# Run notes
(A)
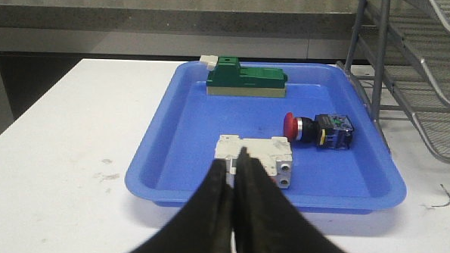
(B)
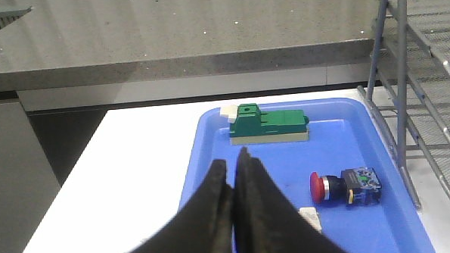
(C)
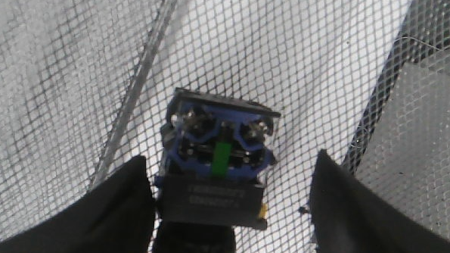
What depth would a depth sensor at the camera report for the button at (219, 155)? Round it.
12 cm

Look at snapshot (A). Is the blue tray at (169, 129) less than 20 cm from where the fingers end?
No

